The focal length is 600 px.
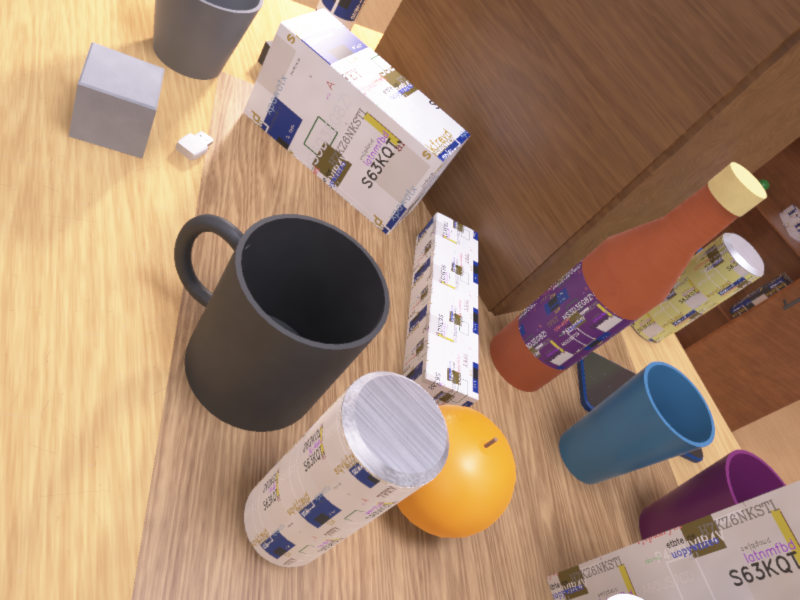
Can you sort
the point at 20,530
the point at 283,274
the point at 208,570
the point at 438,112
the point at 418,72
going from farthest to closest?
the point at 418,72 → the point at 438,112 → the point at 283,274 → the point at 208,570 → the point at 20,530

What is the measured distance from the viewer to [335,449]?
0.820 feet

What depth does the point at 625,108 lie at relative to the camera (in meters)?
0.43

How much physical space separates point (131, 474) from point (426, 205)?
1.218ft

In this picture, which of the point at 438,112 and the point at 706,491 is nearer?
the point at 706,491

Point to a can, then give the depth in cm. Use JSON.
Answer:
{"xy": [347, 469], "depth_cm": 24.7}

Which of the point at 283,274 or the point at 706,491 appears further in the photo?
the point at 706,491

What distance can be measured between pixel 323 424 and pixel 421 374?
16.6 centimetres

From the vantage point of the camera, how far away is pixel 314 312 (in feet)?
1.32

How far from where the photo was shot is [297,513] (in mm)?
284

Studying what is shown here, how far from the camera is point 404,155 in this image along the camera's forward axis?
488 mm

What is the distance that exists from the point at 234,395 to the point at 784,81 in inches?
15.72

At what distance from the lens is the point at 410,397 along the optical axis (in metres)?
0.27

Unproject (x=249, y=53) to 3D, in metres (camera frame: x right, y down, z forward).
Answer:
(-0.148, -0.242, 0.593)

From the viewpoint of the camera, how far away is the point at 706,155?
0.45 meters

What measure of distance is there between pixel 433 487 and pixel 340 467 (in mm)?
109

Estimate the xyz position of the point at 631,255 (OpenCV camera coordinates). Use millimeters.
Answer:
(159, -30, 414)

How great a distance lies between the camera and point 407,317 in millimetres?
492
